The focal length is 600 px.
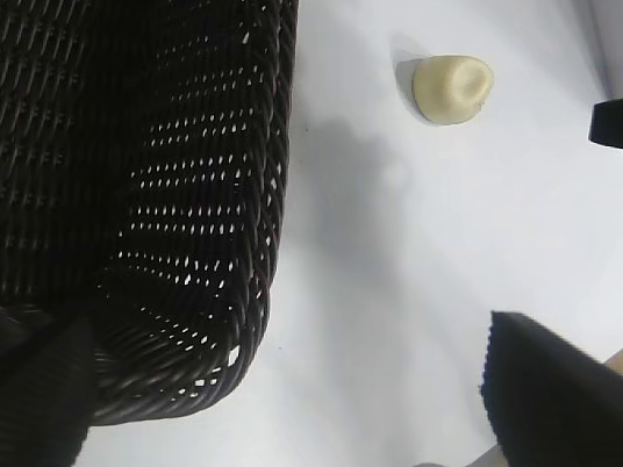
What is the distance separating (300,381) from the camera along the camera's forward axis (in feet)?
1.347

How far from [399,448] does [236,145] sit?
300 mm

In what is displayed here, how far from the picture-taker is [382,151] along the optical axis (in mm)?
503

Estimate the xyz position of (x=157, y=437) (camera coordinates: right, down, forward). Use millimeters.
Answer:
(-85, 112, 334)

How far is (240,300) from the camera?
0.793 ft

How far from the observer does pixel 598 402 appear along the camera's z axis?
0.310 feet

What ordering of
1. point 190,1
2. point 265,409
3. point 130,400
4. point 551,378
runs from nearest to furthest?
point 551,378 → point 130,400 → point 190,1 → point 265,409

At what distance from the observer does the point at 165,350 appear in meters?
0.239

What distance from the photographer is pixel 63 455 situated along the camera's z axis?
100 mm

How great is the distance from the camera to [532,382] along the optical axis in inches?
4.39

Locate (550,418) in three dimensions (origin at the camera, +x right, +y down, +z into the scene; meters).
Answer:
(0.041, 0.032, 0.107)

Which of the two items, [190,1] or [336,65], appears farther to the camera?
[336,65]

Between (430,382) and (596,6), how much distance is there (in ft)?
2.016

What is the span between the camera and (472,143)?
1.943 feet

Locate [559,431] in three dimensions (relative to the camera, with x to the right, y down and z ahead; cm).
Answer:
(4.2, 3.3, 10.4)

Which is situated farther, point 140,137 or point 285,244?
point 285,244

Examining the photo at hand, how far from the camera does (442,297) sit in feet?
1.729

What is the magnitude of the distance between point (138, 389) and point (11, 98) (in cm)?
16.9

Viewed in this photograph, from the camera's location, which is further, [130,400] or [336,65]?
[336,65]

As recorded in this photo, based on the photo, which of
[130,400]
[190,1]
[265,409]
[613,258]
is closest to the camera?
[130,400]

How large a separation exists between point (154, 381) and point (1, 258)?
0.117 meters

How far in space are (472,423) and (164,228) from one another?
356 millimetres

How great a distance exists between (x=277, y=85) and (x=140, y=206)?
100 millimetres
